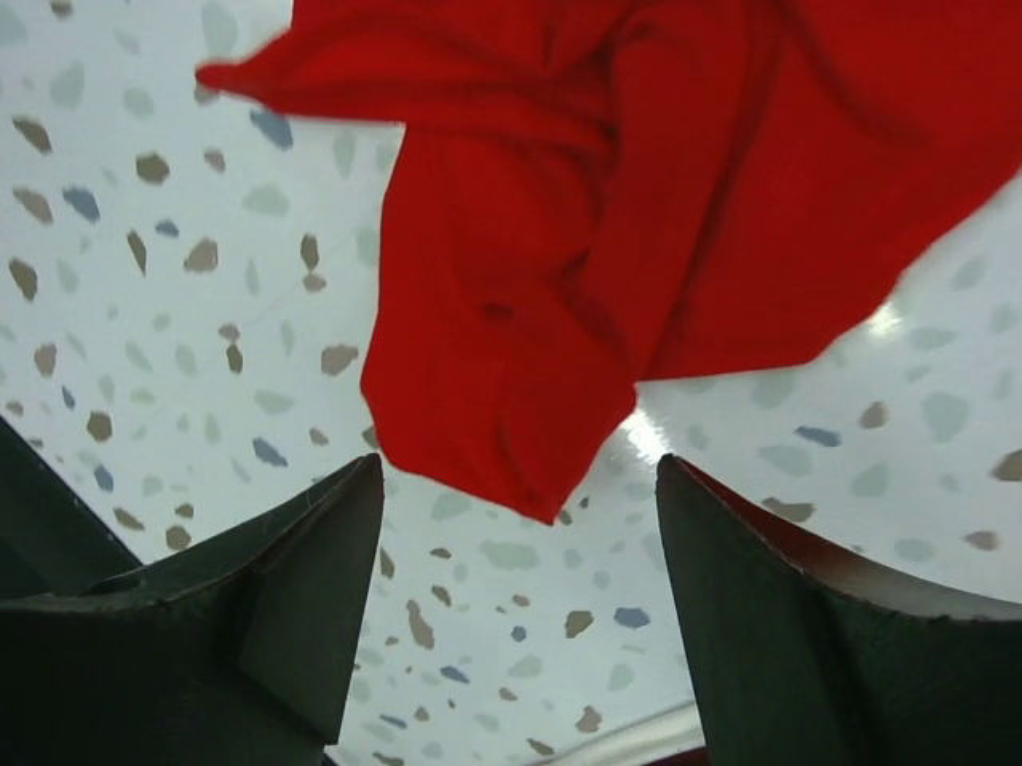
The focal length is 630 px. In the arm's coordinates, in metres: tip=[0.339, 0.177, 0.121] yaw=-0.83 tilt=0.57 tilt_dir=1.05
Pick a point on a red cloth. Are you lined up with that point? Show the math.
Red cloth: at (644, 190)
Going straight down, the gripper lands at: (563, 372)
Offset right in the picture ~ 0.024 m
Offset up in the picture ~ 0.061 m
Picture right, in the arm's axes = (cos(yaw), sin(yaw)) = (cos(-0.83), sin(-0.83)) = (0.675, -0.738)
Picture up, in the arm's axes = (-sin(yaw), cos(yaw)) = (0.738, 0.675)
Move = offset right * picture right + offset up * picture up = 0.024 * (0.675, -0.738) + 0.061 * (0.738, 0.675) = (0.061, 0.023) m
Goal = tip + move = (0.339, 0.177) + (0.061, 0.023) = (0.400, 0.200) m
Distance to move = sqrt(0.061**2 + 0.023**2) = 0.065 m
Lined up (within 0.02 m)? 0.065 >= 0.02, so no
